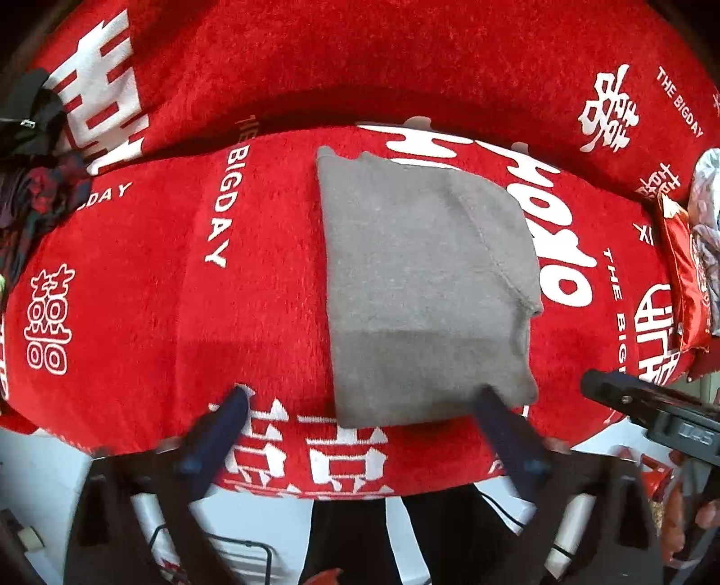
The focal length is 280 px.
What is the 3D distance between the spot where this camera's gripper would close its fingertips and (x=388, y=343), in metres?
0.142

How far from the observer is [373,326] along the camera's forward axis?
27.0 cm

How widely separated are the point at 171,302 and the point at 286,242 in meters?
0.173

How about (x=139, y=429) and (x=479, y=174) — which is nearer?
(x=139, y=429)

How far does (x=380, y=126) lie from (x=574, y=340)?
0.433m

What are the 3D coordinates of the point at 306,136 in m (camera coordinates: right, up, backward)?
(-0.082, 0.251, -0.357)

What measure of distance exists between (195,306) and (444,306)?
0.294 metres

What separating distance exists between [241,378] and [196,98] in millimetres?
391

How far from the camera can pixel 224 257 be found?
0.313 m

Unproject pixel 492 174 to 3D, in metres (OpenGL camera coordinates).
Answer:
(0.204, 0.199, -0.360)

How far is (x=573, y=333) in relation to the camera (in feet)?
1.007

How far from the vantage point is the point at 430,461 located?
27.6cm

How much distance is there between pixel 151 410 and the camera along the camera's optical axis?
0.269 metres

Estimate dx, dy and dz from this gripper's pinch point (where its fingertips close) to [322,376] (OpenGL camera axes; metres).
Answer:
(-0.039, -0.041, -0.150)

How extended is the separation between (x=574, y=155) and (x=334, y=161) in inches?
17.84

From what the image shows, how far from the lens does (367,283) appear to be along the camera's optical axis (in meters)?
0.273

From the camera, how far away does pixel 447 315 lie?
27.7 centimetres

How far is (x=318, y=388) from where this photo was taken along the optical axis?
27.9 centimetres

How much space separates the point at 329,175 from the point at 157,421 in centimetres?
38.9

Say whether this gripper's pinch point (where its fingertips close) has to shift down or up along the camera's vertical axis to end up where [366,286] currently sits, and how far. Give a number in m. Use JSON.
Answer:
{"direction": "up", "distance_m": 0.051}

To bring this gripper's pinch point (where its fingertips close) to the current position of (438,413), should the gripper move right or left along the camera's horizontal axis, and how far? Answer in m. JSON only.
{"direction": "right", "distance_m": 0.082}

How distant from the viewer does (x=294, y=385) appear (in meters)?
0.280

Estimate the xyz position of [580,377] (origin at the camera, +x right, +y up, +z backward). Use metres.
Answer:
(0.311, -0.105, -0.292)
